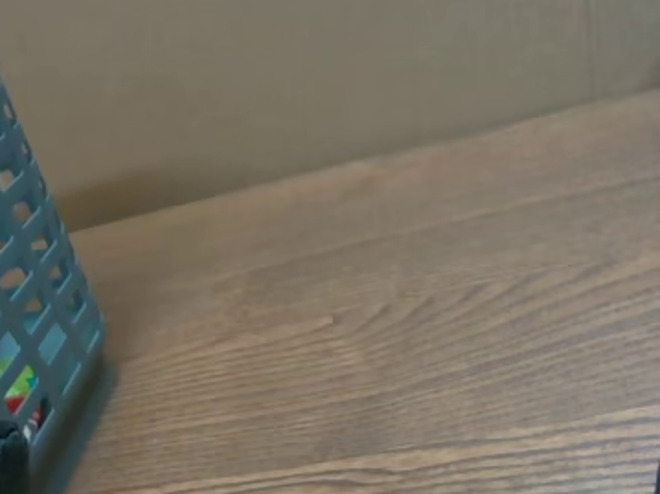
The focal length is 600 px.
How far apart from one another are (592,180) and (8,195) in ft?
1.306

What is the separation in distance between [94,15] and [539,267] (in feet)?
1.584

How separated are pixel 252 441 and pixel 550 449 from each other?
0.512ft

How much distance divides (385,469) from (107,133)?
1.658ft

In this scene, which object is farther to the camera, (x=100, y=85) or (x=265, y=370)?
(x=100, y=85)

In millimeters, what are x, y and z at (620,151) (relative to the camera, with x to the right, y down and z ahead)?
(236, -78, 481)

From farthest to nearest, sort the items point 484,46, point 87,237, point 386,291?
point 87,237, point 484,46, point 386,291

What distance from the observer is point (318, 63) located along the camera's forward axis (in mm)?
590

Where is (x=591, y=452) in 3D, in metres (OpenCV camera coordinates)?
(0.117, 0.092, 0.265)

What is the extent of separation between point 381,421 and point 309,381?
5.9 centimetres

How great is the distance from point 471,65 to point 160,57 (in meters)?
0.309

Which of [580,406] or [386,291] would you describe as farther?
[386,291]

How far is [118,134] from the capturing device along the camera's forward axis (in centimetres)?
65.0

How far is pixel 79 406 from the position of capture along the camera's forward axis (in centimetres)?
36.5

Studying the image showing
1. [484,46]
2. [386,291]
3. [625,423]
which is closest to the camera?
[625,423]

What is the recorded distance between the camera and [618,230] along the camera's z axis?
0.395 metres

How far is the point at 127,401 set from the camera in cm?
39.4

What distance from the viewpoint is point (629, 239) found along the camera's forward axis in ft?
1.260

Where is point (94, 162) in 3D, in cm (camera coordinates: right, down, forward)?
(-26.3, -9.5, 67.0)

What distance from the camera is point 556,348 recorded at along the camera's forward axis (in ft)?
1.063

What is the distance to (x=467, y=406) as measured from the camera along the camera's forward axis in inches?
12.09

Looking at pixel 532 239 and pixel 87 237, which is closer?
pixel 532 239

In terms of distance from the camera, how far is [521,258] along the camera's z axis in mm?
400
